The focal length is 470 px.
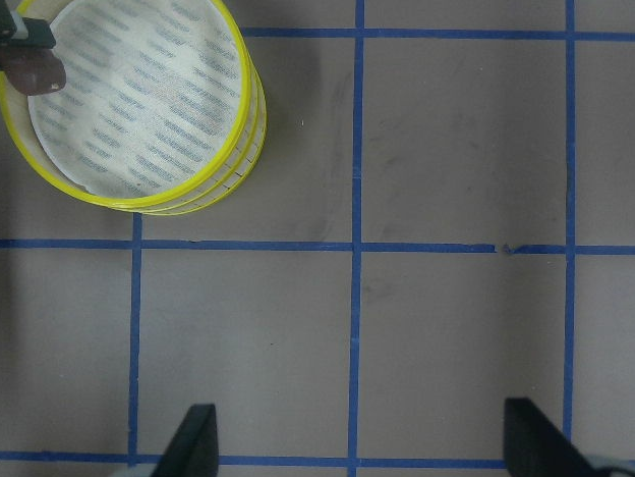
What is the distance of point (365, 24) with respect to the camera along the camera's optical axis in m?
0.521

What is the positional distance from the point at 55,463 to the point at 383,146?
1.669ft

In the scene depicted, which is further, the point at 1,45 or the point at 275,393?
the point at 275,393

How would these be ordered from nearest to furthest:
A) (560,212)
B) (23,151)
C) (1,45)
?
(1,45)
(23,151)
(560,212)

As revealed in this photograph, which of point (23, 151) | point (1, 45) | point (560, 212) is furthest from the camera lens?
point (560, 212)

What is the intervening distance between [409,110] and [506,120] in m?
0.108

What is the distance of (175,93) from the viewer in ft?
1.435

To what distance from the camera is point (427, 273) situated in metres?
0.521

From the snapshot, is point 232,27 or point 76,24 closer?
point 232,27

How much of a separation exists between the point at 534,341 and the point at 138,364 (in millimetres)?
441

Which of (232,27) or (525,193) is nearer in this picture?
(232,27)

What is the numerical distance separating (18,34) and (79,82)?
0.074 m

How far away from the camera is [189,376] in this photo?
0.526 meters

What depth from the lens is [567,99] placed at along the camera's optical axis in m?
0.516

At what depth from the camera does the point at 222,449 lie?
52.6 cm

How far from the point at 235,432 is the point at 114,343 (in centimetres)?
16.7

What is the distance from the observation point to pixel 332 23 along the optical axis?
20.53 inches

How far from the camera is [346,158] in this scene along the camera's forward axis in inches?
20.56

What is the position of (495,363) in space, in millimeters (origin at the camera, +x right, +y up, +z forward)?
(197, -138, 520)

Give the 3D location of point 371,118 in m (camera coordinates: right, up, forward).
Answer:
(0.061, 0.133, 0.521)

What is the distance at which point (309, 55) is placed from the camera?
52.2cm

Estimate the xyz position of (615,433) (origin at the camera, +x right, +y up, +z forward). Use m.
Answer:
(0.331, -0.217, 0.517)

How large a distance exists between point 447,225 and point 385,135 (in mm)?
122
